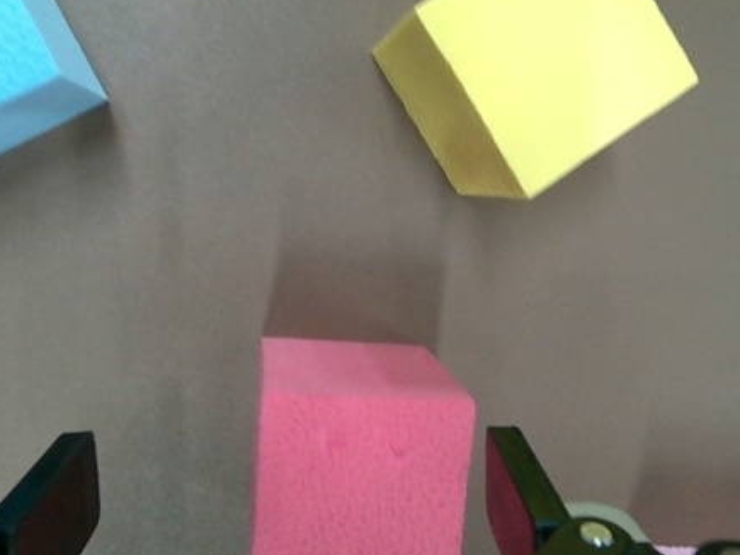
If your gaze crosses the photo side to side and lands on the yellow cube @ (545, 53) later than the pink block @ (368, 426), which edge is it heading toward, left or right?
[A] right
[B] left
A

Which arrow key, right or left, moves a cursor on this image from the yellow cube @ (545, 53) toward the pink block @ (368, 426)?
[A] left
[B] right
A

If this photo were turned upside down, which would then appear lower in it: the pink block @ (368, 426) or the yellow cube @ (545, 53)?
[A] the pink block
[B] the yellow cube
B

